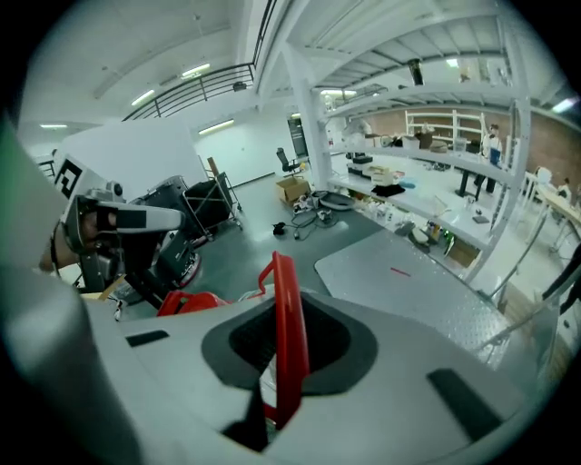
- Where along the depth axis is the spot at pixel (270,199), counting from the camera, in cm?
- roughly 274.2 cm
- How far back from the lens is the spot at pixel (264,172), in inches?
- roughly 206.6 in
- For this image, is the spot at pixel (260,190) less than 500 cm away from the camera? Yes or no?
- yes
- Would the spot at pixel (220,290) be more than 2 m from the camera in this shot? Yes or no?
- no
